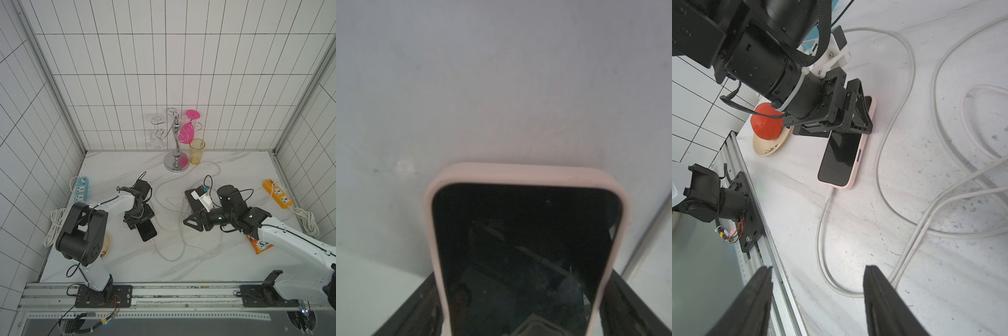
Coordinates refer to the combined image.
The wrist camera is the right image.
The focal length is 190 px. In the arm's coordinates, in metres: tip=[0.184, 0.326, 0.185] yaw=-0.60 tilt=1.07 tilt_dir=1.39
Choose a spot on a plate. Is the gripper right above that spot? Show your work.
Plate: pixel (773, 150)
Going straight down, the gripper lands at: (906, 272)
Offset right in the image ≈ -0.255 m
Offset up in the image ≈ 0.239 m
Image right, in the arm's axes = (cos(yaw), sin(yaw)) = (cos(-0.60), sin(-0.60)) = (0.825, -0.565)
Image up, in the arm's axes = (-sin(yaw), cos(yaw)) = (0.565, 0.825)
Move = offset right × image right + offset up × image up = -0.255 × (0.825, -0.565) + 0.239 × (0.565, 0.825) = (-0.075, 0.341) m
New position = tip + move = (0.184, 0.326) + (-0.075, 0.341) = (0.109, 0.667) m
Distance to move = √((-0.075)² + 0.341²) = 0.349 m
Lined up (within 0.02 m)? 0.349 ≥ 0.02, so no
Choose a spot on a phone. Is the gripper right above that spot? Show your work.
Phone: pixel (840, 159)
Going straight down, the gripper lands at: (906, 272)
Offset right in the image ≈ -0.073 m
Offset up in the image ≈ 0.155 m
Image right, in the arm's axes = (cos(yaw), sin(yaw)) = (cos(-0.60), sin(-0.60)) = (0.825, -0.565)
Image up, in the arm's axes = (-sin(yaw), cos(yaw)) = (0.565, 0.825)
Move = offset right × image right + offset up × image up = -0.073 × (0.825, -0.565) + 0.155 × (0.565, 0.825) = (0.027, 0.169) m
New position = tip + move = (0.184, 0.326) + (0.027, 0.169) = (0.211, 0.495) m
Distance to move = √(0.027² + 0.169²) = 0.171 m
Lined up (within 0.02 m)? 0.171 ≥ 0.02, so no
